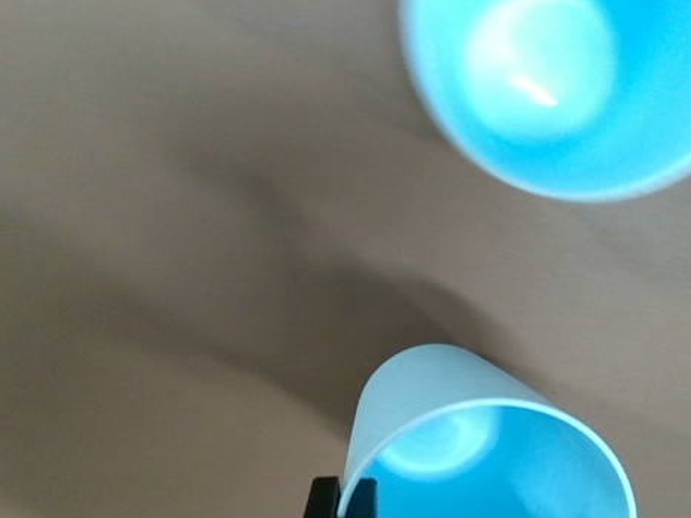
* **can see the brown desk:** True.
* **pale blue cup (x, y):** (x=492, y=481)
